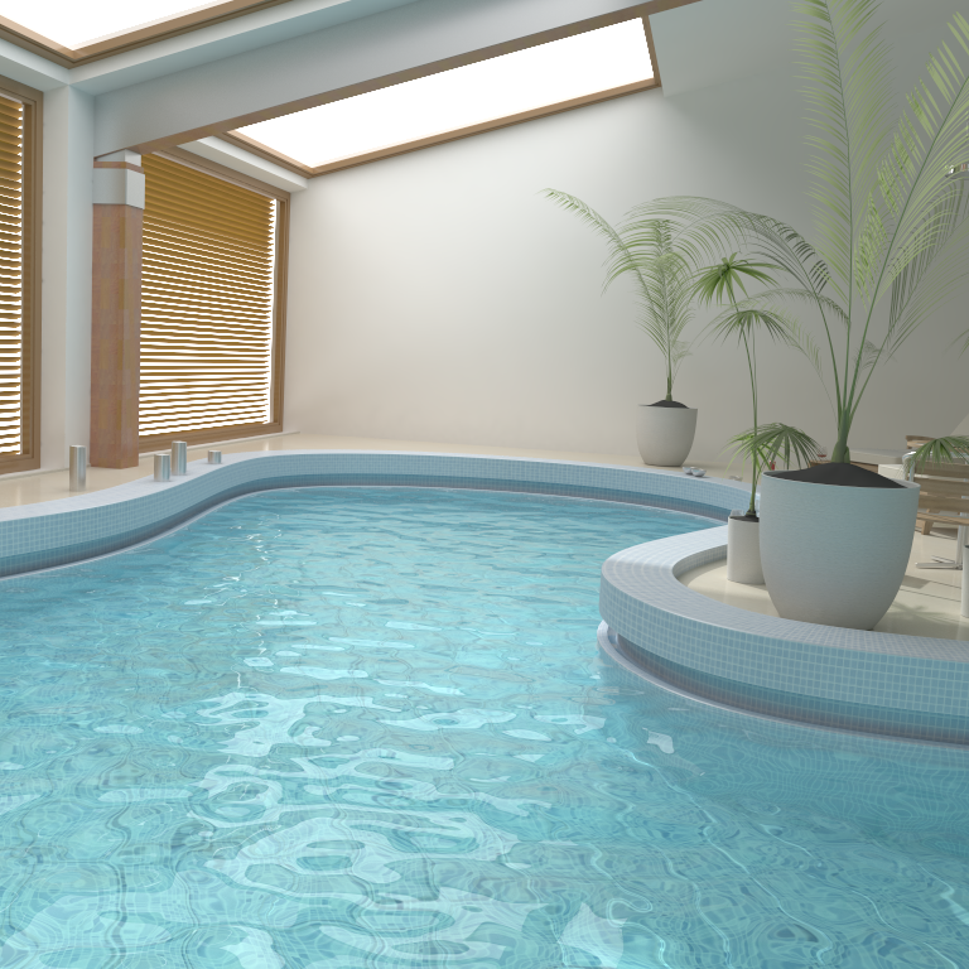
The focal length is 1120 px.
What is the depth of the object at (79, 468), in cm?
802.0
